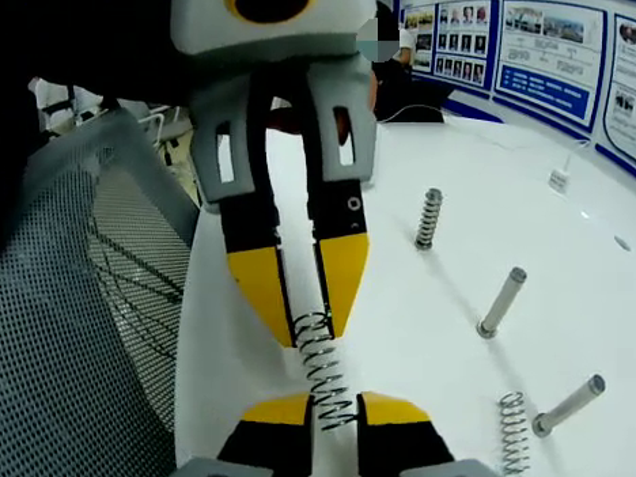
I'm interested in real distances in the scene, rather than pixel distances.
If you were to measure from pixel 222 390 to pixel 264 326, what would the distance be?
0.178ft

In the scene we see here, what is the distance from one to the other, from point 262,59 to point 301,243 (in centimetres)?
17.8

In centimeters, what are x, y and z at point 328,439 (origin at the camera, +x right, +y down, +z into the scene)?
(0.4, 10.5, 12.4)

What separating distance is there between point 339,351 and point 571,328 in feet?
0.67

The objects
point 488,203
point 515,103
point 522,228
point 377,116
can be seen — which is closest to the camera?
point 522,228

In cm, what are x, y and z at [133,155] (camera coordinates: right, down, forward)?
(-20.1, -9.3, 25.6)

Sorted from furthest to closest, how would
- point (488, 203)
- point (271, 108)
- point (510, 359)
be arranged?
point (488, 203) > point (510, 359) > point (271, 108)

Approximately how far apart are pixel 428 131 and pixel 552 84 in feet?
6.91

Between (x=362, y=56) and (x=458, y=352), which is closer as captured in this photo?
(x=362, y=56)

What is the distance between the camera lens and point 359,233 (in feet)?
0.37

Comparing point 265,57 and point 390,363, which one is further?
point 390,363

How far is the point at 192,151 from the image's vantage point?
0.11m

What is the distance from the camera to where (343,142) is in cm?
11.6

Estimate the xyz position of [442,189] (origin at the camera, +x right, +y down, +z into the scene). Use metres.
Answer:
(0.164, -0.068, 0.354)

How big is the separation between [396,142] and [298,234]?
0.35 metres

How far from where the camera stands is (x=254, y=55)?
0.10m

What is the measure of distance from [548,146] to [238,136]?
3.370 feet

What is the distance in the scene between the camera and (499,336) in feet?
0.56

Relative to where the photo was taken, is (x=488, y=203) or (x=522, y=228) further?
(x=488, y=203)

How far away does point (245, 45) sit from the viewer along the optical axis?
0.09m

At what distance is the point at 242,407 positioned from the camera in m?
0.14

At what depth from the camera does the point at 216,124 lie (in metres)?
0.11

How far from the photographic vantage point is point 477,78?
2384 mm
